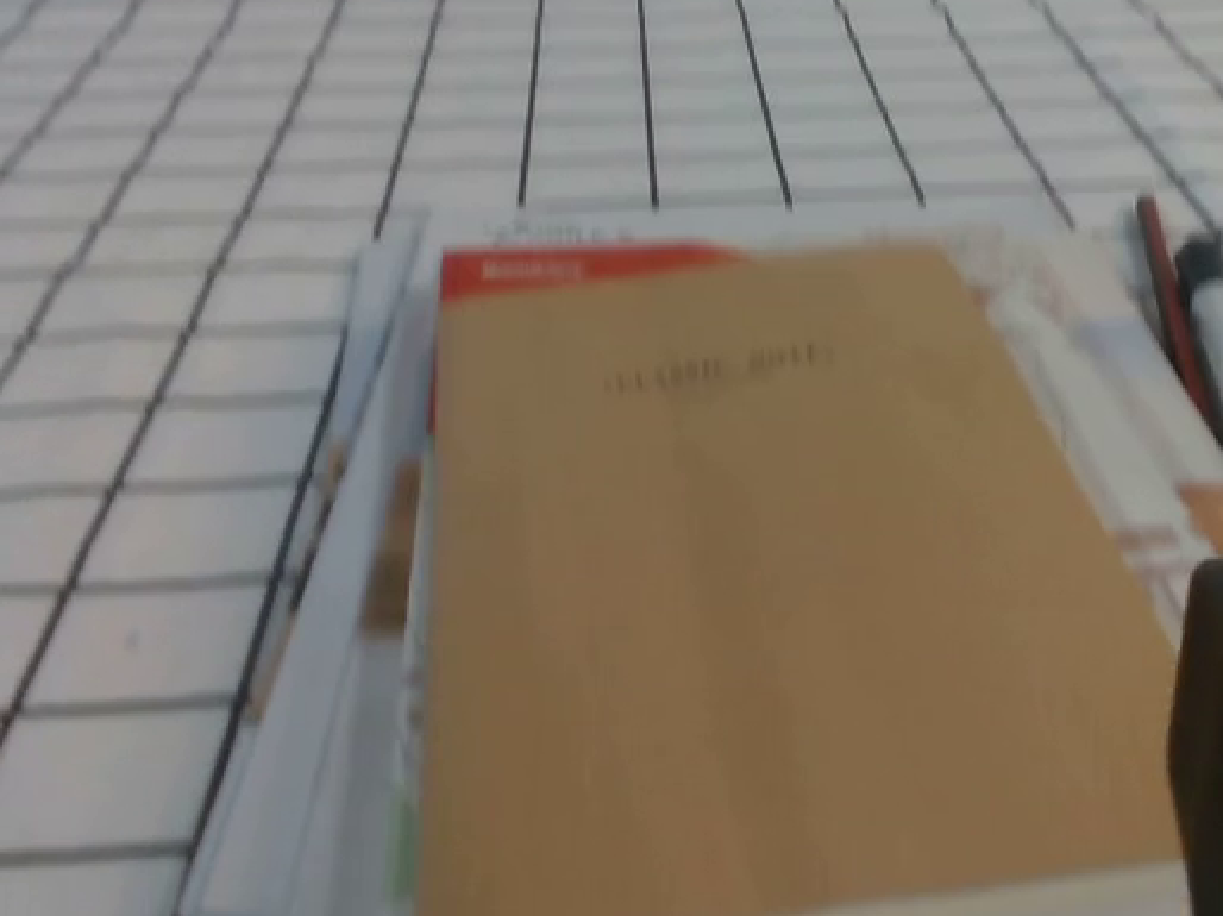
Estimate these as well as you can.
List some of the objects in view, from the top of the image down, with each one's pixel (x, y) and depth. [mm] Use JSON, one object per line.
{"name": "red pencil", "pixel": [1176, 331], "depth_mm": 431}
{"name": "brown cardboard notebook", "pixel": [774, 586], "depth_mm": 292}

